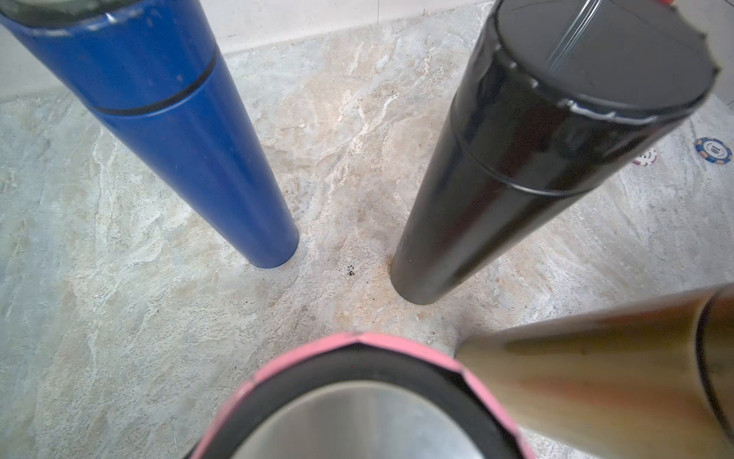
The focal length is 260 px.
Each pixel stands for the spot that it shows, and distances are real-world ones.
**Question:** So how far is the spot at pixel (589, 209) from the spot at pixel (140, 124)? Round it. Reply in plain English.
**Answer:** Best guess: 42 cm.

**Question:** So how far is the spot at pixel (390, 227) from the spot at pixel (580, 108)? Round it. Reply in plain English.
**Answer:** Best guess: 23 cm.

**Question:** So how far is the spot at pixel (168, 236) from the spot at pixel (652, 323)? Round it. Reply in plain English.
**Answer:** Best guess: 38 cm.

